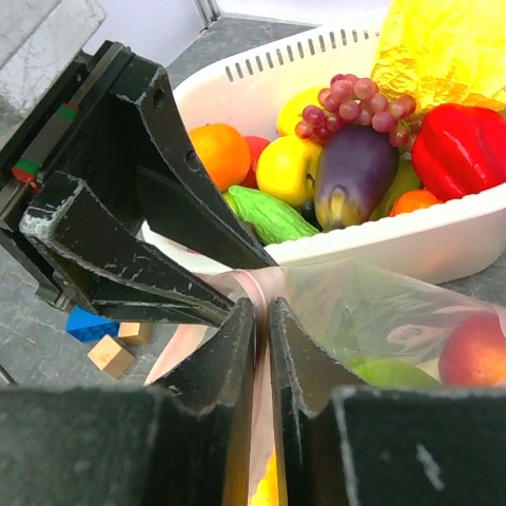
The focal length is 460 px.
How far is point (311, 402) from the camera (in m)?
0.067
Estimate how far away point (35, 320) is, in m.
0.566
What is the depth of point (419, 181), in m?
0.435
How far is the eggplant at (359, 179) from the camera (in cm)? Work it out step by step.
True span ~ 6.5 cm
Edge pixels: (318, 174), (390, 184)
Span in the image = sqrt((390 - 318)**2 + (184 - 174)**2) = 73 px
Depth = focal length * true span / span in the image = 460 * 6.5 / 73 = 41.0 cm
